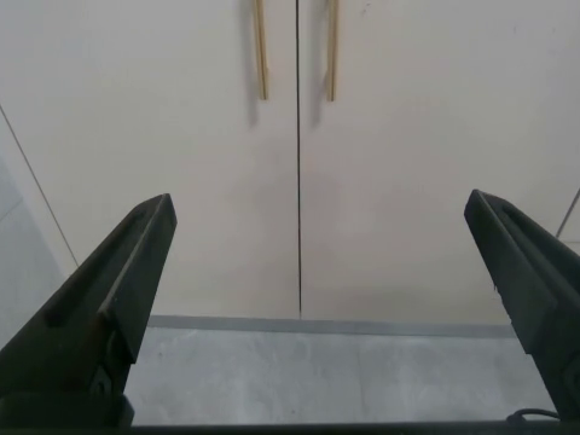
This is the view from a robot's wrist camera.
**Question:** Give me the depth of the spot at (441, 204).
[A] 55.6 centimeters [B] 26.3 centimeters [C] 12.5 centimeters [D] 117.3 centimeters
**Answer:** A

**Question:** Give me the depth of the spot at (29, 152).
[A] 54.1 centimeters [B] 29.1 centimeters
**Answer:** A

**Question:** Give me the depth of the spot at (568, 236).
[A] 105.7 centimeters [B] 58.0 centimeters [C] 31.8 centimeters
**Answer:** B

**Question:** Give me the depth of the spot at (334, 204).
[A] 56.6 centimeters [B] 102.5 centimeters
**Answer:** A

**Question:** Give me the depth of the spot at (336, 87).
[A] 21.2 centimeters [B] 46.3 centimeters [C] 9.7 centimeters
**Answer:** B

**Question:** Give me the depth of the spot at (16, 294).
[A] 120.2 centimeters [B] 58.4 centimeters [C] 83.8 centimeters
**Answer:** B

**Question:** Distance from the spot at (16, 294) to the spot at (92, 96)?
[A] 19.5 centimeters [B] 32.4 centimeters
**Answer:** B

